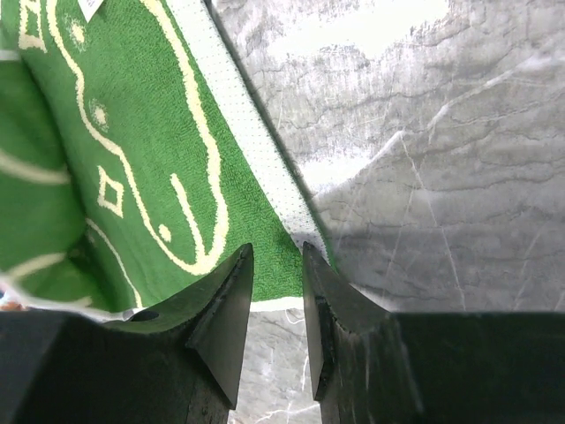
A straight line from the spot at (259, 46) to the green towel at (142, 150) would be 10.0 cm long.
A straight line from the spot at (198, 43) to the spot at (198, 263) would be 12.0 cm long.
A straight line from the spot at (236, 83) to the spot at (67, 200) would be 20.3 cm long.
